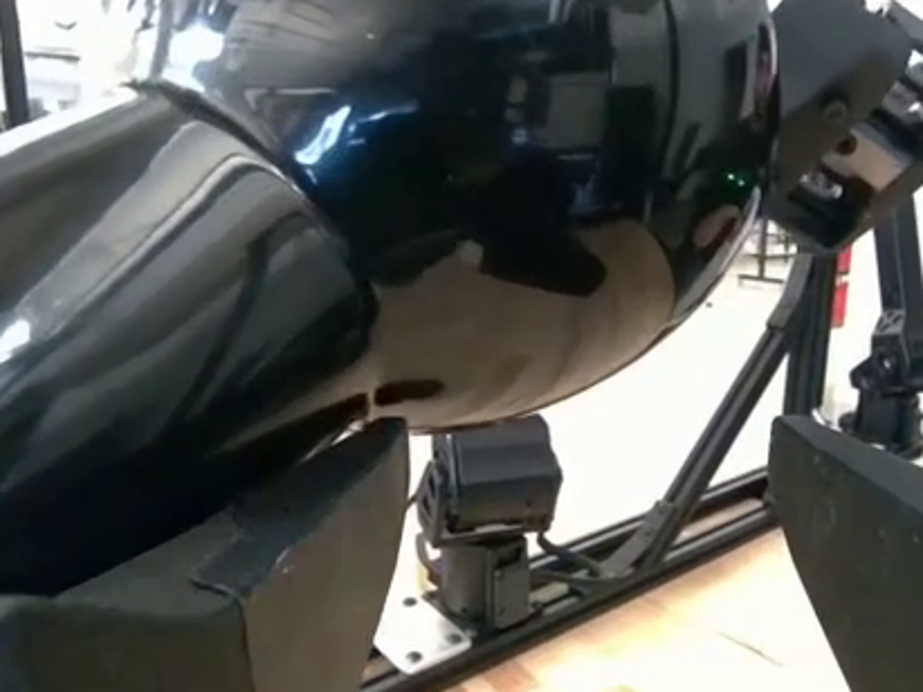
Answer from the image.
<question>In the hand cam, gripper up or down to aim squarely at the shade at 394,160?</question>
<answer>Up, in the camera frame.</answer>
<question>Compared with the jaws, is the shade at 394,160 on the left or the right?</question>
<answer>Hmm, left.</answer>
